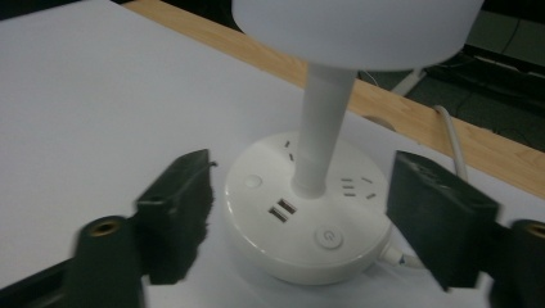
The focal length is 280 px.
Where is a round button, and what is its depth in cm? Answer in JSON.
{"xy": [328, 235], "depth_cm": 16.5}
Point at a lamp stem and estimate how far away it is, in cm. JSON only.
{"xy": [329, 80], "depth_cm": 12.4}
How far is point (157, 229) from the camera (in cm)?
6.9
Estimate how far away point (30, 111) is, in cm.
28.2
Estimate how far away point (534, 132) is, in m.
1.36
